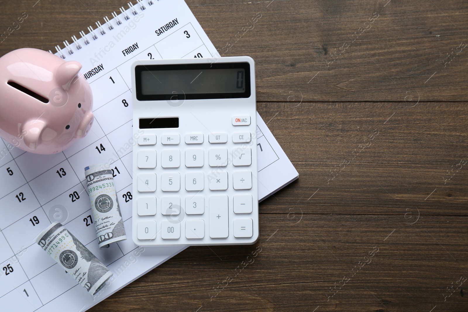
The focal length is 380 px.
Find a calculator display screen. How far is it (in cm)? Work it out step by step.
Position in the image: (192, 81)
Endpoints: (136, 83), (249, 79)
Span in pixels = √((249 − 136)² + (83 − 79)²) = 113 px
Physical span ≈ 9.5 cm
Depth = focal length × physical span ÷ span in pixels = 380 × 9.5 ÷ 113 = 31.9 cm
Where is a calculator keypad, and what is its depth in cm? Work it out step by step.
Position in the image: (194, 184)
Endpoints: (137, 211), (251, 161)
Span in pixels = √((251 − 137)² + (211 − 161)²) = 124 px
Physical span ≈ 10.3 cm
Depth = focal length × physical span ÷ span in pixels = 380 × 10.3 ÷ 124 = 31.6 cm
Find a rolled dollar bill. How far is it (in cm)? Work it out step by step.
Position in the image: (104, 204)
Endpoints: (96, 164), (112, 241)
Span in pixels = √((112 − 96)² + (241 − 164)²) = 79 px
Physical span ≈ 6.5 cm
Depth = focal length × physical span ÷ span in pixels = 380 × 6.5 ÷ 79 = 31.3 cm
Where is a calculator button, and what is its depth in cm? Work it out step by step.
Position in the image: (218, 216)
Endpoints: (218, 195), (219, 237)
Span in pixels = √((219 − 218)² + (237 − 195)²) = 42 px
Physical span ≈ 3.5 cm
Depth = focal length × physical span ÷ span in pixels = 380 × 3.5 ÷ 42 = 31.7 cm
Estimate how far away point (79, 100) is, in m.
0.290
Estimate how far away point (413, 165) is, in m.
0.332
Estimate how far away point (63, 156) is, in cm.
33.4
